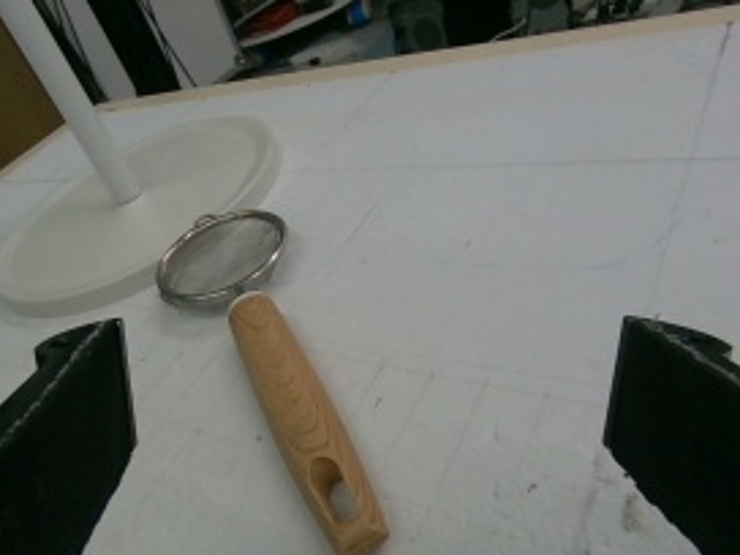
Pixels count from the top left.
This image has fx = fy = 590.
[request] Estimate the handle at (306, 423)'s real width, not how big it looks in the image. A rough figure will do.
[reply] 2 centimetres
